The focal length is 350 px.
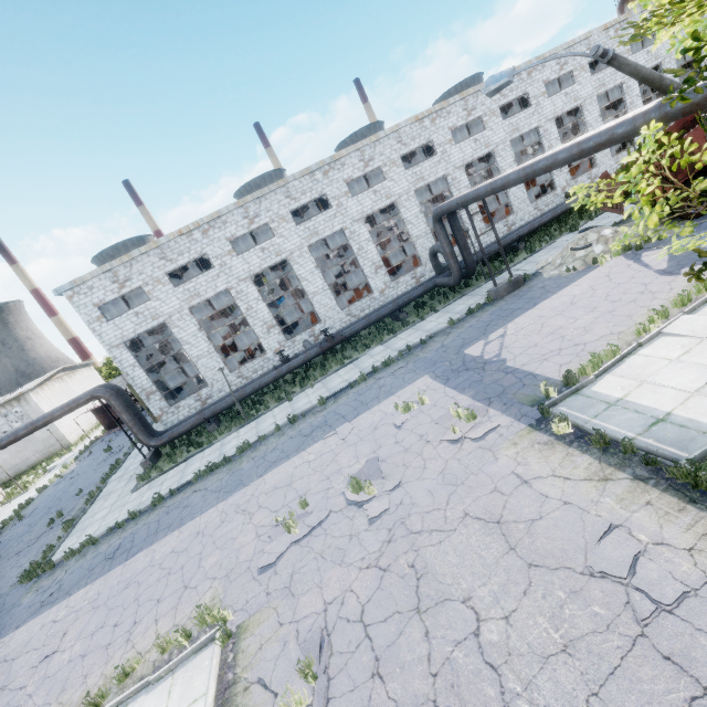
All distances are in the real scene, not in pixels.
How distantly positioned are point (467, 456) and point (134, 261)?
22.7 meters

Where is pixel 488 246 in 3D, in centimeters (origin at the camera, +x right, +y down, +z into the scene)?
(944, -744, 2467)

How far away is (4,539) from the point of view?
21.2 m

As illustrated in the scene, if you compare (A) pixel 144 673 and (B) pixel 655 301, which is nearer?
(A) pixel 144 673

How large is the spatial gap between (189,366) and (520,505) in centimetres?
3625

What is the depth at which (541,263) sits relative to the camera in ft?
64.0

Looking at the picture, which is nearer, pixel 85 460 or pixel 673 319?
pixel 673 319

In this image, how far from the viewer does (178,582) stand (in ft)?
32.0

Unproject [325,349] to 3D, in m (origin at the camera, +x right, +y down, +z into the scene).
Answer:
(-1.72, -0.24, 21.62)

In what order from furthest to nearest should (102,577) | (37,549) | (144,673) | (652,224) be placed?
(37,549) → (102,577) → (144,673) → (652,224)

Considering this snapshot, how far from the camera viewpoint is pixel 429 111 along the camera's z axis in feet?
82.5

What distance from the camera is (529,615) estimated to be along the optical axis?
520cm

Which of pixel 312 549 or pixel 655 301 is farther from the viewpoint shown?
pixel 655 301

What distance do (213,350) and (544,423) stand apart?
2110cm

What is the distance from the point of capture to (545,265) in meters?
18.7

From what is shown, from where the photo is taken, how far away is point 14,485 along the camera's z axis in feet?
112

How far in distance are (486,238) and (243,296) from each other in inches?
762

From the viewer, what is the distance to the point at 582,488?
6594 millimetres

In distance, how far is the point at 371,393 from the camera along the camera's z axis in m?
14.9

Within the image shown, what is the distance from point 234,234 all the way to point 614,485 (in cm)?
2339

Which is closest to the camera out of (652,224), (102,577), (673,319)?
(652,224)

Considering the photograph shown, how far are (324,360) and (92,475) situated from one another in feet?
61.4

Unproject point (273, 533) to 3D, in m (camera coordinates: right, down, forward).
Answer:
(-2.19, 4.90, 9.65)
